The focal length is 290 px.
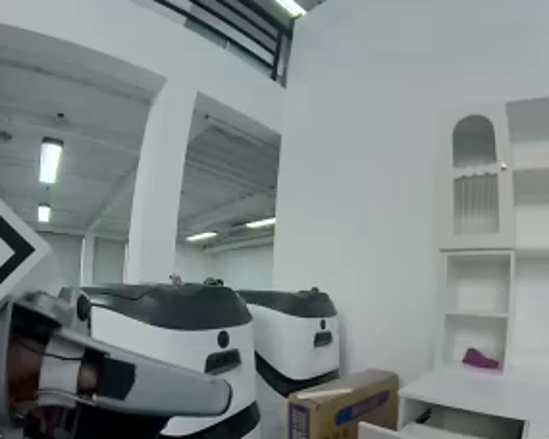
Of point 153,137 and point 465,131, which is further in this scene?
point 153,137

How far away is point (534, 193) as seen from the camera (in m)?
0.99

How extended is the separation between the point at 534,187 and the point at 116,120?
10.477ft

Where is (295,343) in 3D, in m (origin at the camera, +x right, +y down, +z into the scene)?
(0.078, 0.531, 1.183)

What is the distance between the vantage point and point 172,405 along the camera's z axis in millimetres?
144

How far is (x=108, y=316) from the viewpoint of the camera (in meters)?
0.76

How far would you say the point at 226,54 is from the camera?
2216mm

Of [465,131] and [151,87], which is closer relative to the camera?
[465,131]

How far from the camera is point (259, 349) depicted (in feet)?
3.96

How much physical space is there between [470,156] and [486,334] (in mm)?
783

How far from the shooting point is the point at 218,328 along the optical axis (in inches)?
32.71

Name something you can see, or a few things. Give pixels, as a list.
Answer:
- open drawer (465, 428)

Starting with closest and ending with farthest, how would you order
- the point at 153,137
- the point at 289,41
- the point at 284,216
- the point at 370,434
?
the point at 370,434
the point at 153,137
the point at 284,216
the point at 289,41

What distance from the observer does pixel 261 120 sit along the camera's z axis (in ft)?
7.72

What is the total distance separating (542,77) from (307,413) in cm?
184.9

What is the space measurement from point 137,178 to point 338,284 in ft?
4.55

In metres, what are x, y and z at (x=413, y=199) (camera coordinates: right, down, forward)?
(0.714, -0.132, 1.443)

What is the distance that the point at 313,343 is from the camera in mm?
1235
